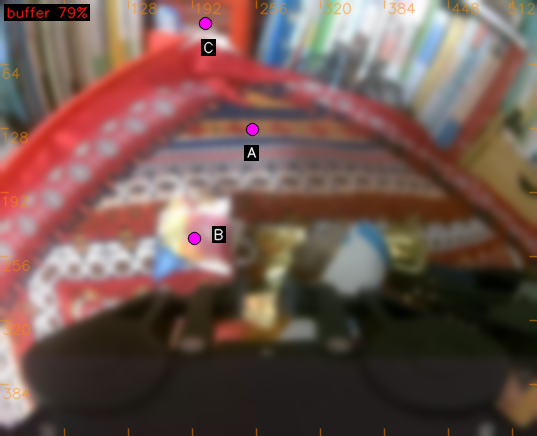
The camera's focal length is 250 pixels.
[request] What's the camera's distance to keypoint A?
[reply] about 27.0cm
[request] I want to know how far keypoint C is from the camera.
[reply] about 30.6cm
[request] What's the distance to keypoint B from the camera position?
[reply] about 14.7cm
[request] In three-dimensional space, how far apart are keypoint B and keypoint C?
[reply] about 35.6cm
